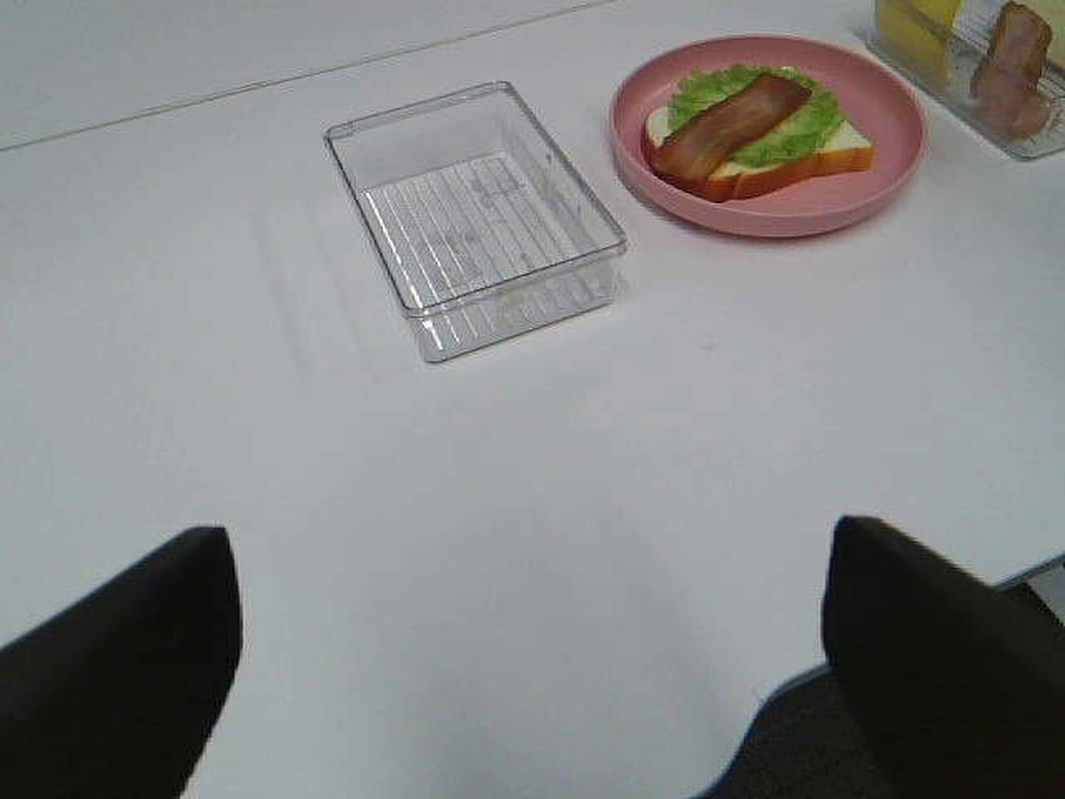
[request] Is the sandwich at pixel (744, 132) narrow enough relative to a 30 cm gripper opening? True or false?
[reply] true
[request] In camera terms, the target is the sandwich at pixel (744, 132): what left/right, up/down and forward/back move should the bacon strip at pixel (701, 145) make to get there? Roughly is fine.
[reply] 3 cm right, 1 cm up, 1 cm forward
